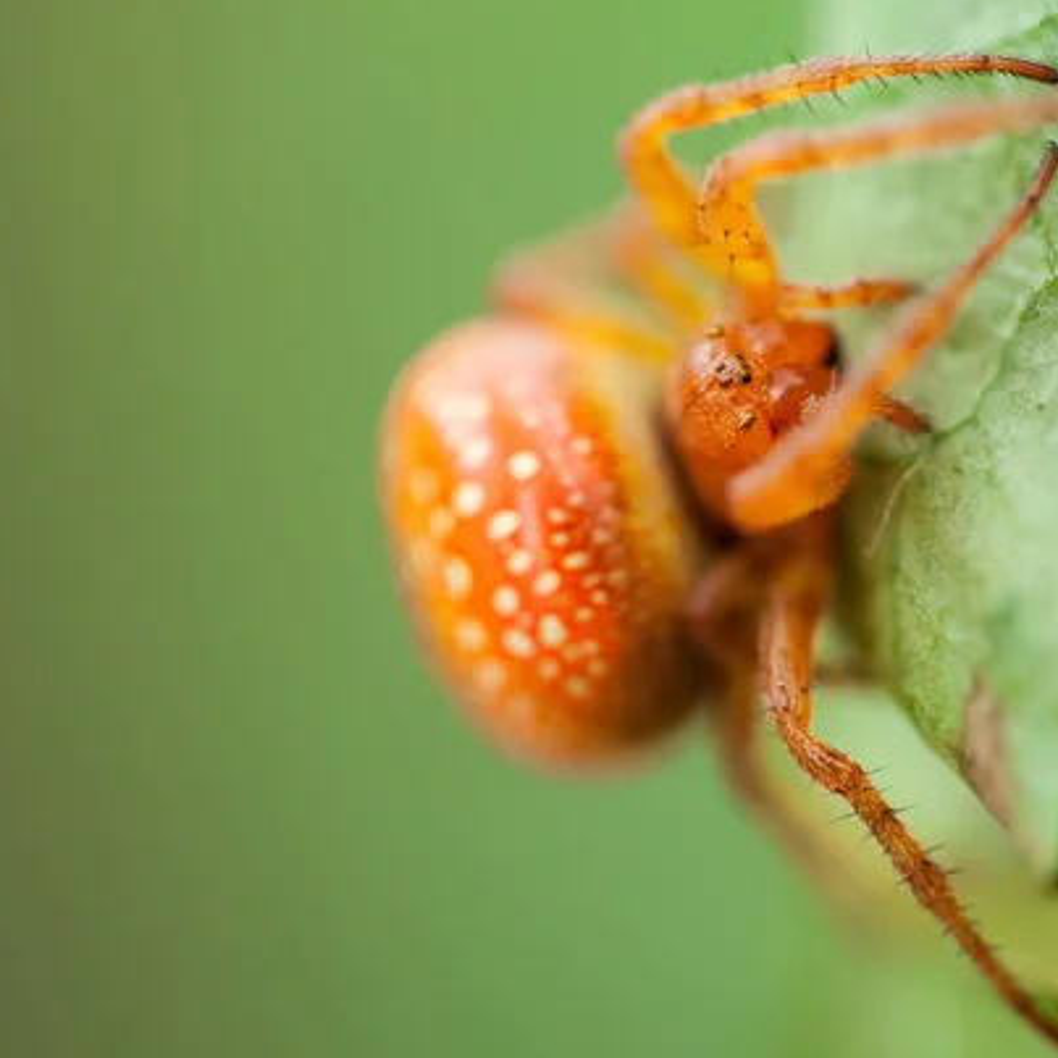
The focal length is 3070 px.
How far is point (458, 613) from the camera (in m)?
0.041
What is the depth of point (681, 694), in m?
0.042
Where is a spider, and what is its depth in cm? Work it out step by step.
Location: (686, 458)
Edge pixels: (568, 765), (836, 64)
Span in pixels = √((836 - 568)² + (765 - 64)²) = 750 px
True span ≈ 1.0 cm
Distance = focal length × true span / span in pixels = 3070 × 1.0 / 750 = 4.1 cm
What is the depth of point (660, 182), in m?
0.040
